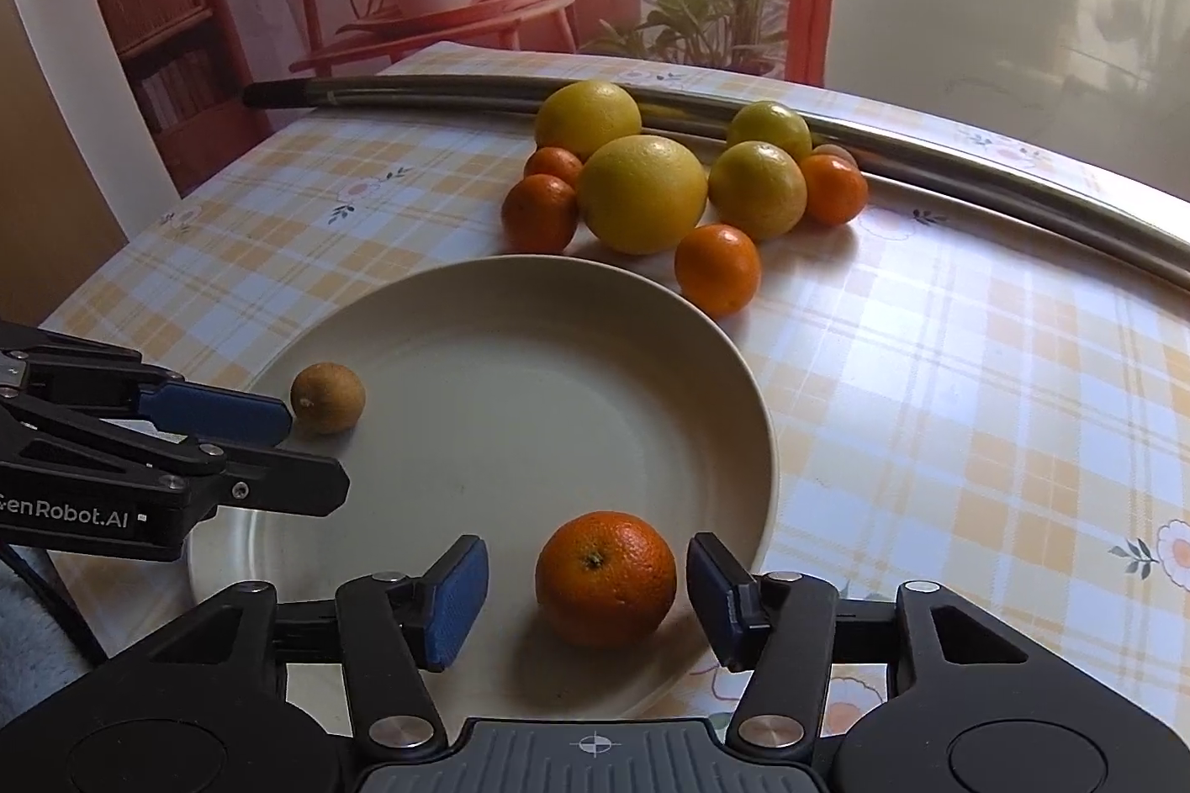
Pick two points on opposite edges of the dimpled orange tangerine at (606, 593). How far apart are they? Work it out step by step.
True size ≈ 3.6 cm
Edges: (606, 510), (606, 649)
Size in the image = 649 − 510 = 139 px
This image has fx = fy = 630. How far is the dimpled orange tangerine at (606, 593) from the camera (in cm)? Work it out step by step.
Distance from the camera = focal length × true size / size in the image = 630 × 3.6 / 139 = 16.3 cm
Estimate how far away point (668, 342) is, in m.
0.23
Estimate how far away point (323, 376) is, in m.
0.22
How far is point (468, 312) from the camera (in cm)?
26.0
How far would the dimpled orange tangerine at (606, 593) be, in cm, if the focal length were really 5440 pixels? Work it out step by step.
Distance from the camera = focal length × true size / size in the image = 5440 × 3.6 / 139 = 140.9 cm
